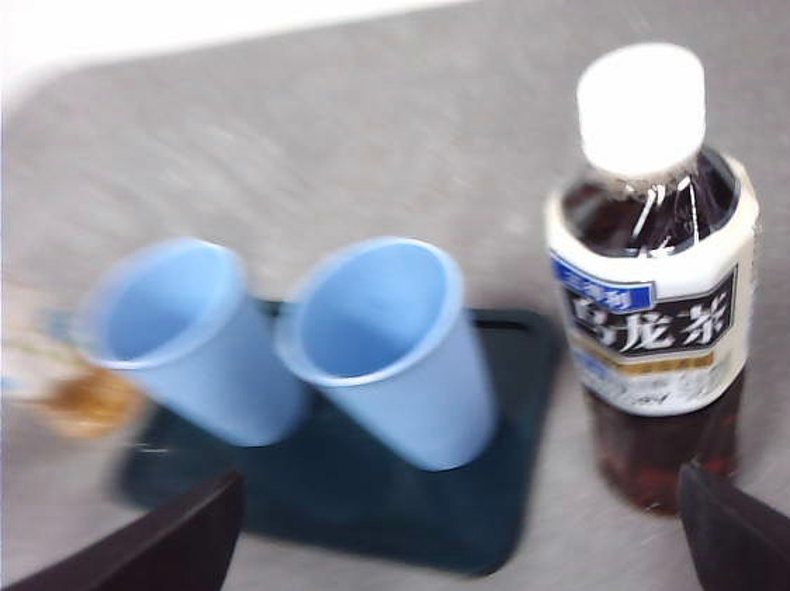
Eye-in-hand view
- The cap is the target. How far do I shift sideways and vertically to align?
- Right: 1.7 inches; up: 2.8 inches.
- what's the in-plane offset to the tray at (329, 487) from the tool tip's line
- Left: 2.9 inches; down: 5.4 inches.
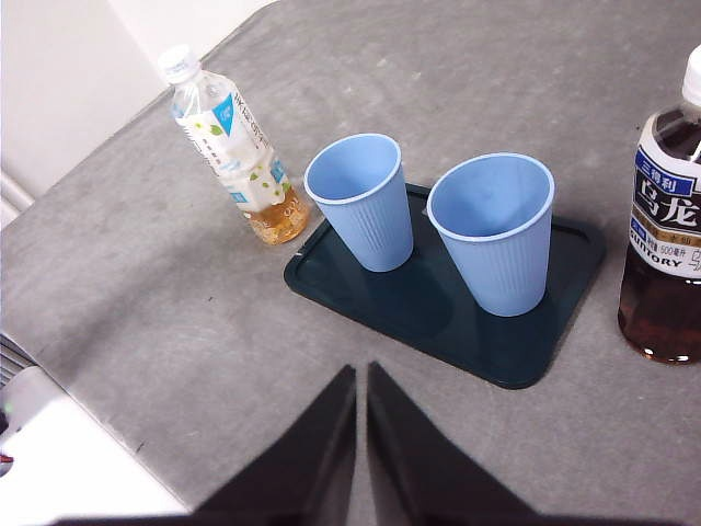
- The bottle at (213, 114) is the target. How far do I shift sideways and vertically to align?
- Left: 4.9 inches; up: 1.4 inches.
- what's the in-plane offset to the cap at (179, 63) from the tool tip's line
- Left: 5.7 inches; up: 3.0 inches.
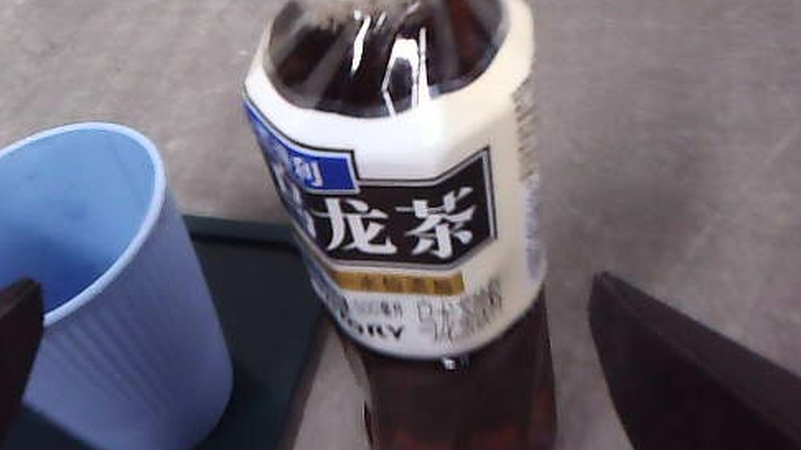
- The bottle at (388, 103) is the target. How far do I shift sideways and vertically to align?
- Right: 0.5 inches; up: 1.1 inches.
